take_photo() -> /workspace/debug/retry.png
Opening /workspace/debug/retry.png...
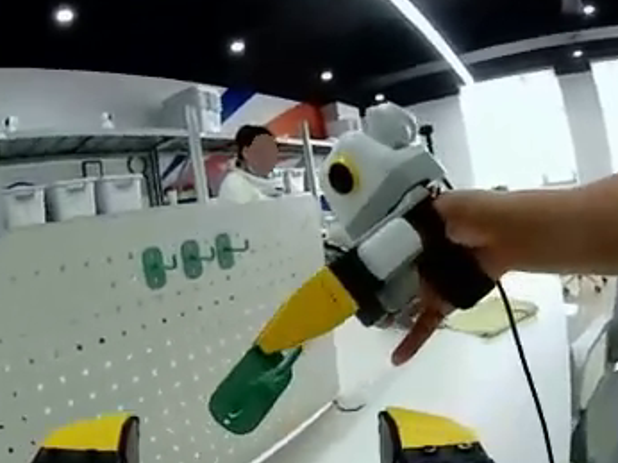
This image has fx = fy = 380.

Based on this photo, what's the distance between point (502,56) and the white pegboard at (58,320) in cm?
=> 590 centimeters
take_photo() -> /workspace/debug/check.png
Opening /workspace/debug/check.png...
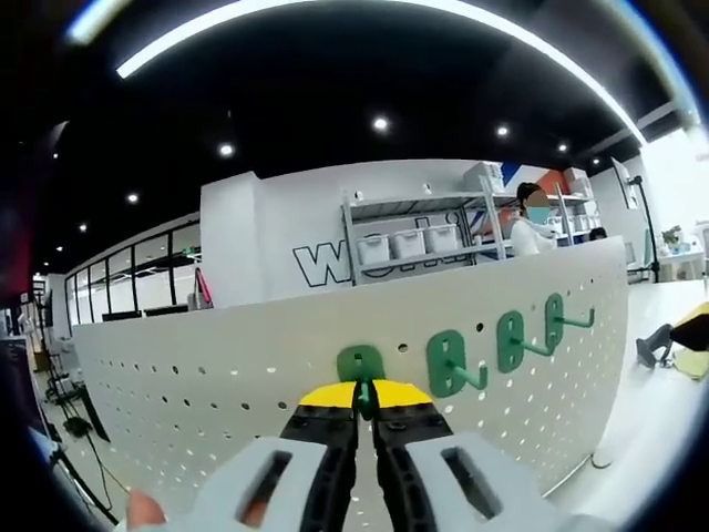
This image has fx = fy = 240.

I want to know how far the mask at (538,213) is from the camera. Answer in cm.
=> 115 centimeters
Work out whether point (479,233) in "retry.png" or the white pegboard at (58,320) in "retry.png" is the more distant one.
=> the white pegboard at (58,320) in "retry.png"
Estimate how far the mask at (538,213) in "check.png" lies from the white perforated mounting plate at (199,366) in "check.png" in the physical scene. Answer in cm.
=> 168 centimeters
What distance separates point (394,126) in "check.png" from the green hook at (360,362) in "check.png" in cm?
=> 290 centimeters
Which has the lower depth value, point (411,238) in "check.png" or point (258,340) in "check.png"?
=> point (258,340) in "check.png"
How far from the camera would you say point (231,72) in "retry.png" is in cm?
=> 385 centimeters
